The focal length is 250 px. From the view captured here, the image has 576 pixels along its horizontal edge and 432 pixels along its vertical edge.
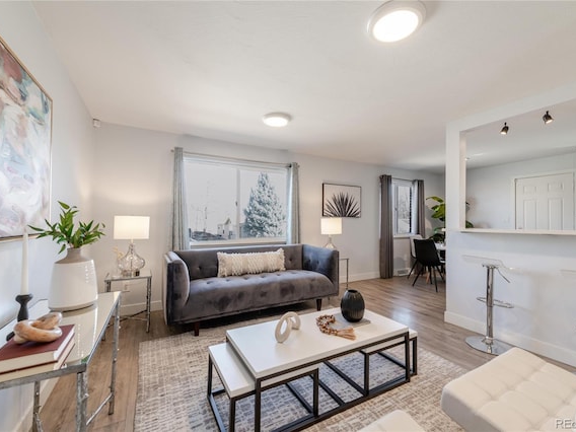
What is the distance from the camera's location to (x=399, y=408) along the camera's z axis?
5.11 feet

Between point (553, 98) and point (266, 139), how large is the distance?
10.2 ft

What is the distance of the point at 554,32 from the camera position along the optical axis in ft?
5.01

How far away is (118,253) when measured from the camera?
116 inches

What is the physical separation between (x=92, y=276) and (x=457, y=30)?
8.41 ft

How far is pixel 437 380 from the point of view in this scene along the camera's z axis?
1.80 m

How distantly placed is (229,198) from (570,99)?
3.89m

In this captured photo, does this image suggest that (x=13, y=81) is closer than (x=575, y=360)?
Yes

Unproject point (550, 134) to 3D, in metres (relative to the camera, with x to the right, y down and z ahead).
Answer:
(3.64, -1.13, 3.35)

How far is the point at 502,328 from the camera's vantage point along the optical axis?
8.03ft

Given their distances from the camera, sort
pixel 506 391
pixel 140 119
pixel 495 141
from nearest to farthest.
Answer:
pixel 506 391
pixel 140 119
pixel 495 141

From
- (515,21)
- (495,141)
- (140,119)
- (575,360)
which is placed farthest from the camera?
(495,141)

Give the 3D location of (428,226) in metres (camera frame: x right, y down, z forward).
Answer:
(3.51, 0.27, 6.14)

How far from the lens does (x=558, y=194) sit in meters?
4.42

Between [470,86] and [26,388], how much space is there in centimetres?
378

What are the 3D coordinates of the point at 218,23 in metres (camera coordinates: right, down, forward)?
(-0.42, -1.17, 1.54)

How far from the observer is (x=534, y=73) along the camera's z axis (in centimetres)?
194

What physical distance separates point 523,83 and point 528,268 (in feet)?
5.43

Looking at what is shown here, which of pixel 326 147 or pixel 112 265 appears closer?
pixel 112 265

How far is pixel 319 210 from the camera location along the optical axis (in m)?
4.66

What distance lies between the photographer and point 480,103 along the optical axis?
2466 millimetres

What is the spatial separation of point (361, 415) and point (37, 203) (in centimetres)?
231

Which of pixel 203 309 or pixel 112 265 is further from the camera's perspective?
pixel 112 265
